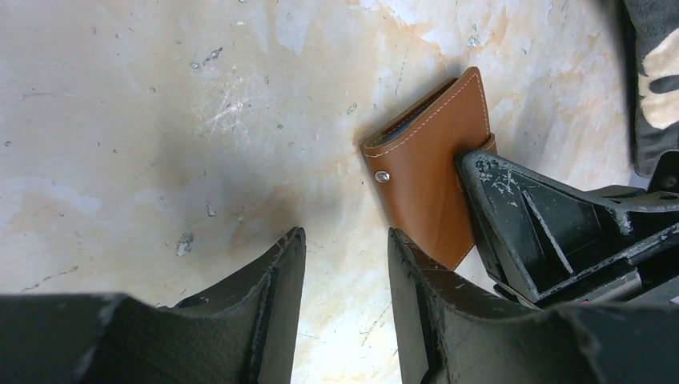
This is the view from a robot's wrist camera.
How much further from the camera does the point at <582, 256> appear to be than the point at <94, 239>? approx. 74 millimeters
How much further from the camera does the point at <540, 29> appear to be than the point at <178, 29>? approx. 121 millimeters
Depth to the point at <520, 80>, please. approx. 227 millimeters
